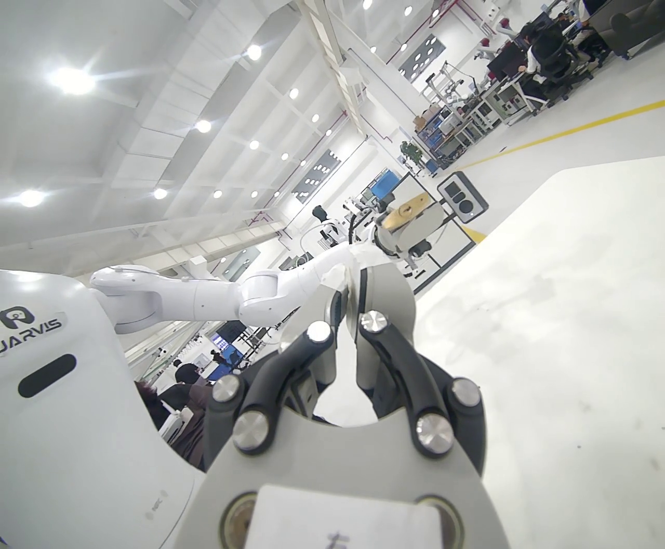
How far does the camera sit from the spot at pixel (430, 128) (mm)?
5657 mm

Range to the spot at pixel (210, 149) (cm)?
438.7 cm

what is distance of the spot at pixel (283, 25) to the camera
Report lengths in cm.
356.4 cm

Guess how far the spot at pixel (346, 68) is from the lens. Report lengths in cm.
485.7 cm

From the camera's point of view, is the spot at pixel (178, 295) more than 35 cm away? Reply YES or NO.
YES

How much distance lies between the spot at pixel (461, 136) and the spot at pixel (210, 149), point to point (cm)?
547.1 cm

